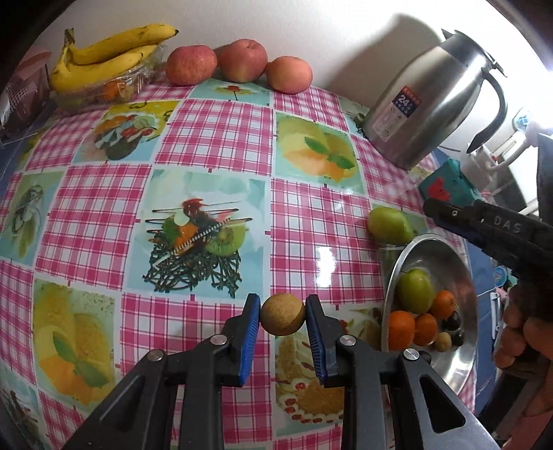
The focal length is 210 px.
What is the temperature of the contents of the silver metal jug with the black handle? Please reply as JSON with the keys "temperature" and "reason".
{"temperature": null, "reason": "The temperature of the contents cannot be determined from a photo."}
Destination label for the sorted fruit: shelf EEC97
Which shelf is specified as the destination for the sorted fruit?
The specified destination is shelf EEC97.
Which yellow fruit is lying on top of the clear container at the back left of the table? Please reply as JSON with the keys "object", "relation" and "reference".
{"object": "bananas", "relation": "on", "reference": "clear container"}
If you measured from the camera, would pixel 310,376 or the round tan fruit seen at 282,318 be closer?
That would be the round tan fruit seen at 282,318.
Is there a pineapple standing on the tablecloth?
No, there is no real pineapple standing on the tablecloth.
